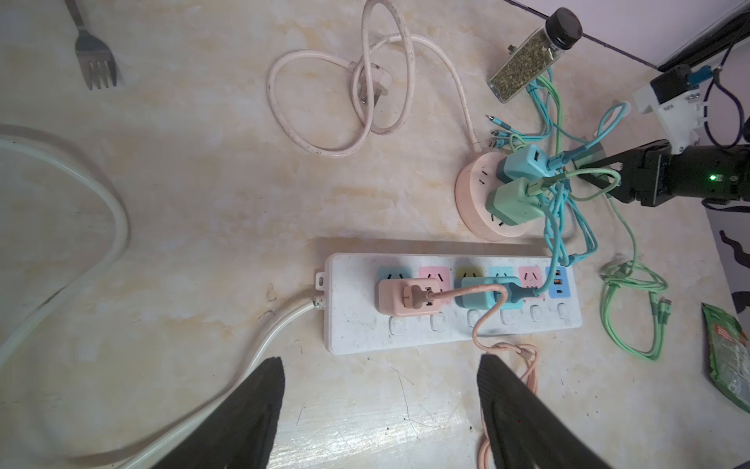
Without any mirroring error, which side of the gripper does the teal plug at pixel (488, 298) show up on in the camera image, right or left?
=> Right
If the arm adds an item to the right end of the row formed by the teal plug at pixel (488, 298) and the fork at pixel (92, 51), which one does it go next to, the fork at pixel (92, 51) or the teal plug at pixel (488, 298)?
=> The teal plug
Dragging the fork at pixel (92, 51) to the right in the image: away from the centre or toward the centre?
=> Toward the centre
